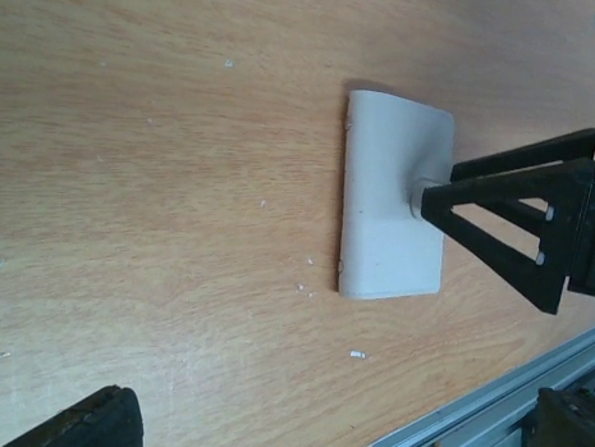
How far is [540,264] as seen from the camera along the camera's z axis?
0.687 ft

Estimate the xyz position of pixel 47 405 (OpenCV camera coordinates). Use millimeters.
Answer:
(-85, 62, 174)

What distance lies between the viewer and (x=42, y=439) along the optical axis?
0.07 metres

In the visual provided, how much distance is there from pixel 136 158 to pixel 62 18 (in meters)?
0.05

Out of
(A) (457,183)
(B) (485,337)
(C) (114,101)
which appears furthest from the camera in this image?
(B) (485,337)

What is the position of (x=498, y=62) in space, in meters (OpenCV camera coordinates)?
(0.144, -0.116, 0.352)

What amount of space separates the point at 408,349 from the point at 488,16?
23.3 centimetres

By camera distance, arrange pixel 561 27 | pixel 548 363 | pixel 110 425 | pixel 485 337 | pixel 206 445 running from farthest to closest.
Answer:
pixel 548 363, pixel 561 27, pixel 485 337, pixel 206 445, pixel 110 425

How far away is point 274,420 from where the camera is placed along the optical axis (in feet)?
0.78

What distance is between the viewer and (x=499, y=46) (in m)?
0.35

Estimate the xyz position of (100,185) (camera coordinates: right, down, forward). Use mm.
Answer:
(-69, -13, 181)

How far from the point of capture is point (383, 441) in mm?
295

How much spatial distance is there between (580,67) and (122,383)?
0.47 metres

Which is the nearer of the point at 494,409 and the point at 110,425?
the point at 110,425

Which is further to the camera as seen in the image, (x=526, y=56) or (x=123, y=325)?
(x=526, y=56)

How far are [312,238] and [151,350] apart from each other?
92mm

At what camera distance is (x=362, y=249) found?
0.836 ft

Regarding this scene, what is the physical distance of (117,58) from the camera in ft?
0.60

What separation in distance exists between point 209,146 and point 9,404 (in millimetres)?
115

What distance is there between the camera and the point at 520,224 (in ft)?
0.89

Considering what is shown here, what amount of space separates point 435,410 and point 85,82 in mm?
285

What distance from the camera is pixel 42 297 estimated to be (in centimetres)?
17.1

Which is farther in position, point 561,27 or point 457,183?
point 561,27
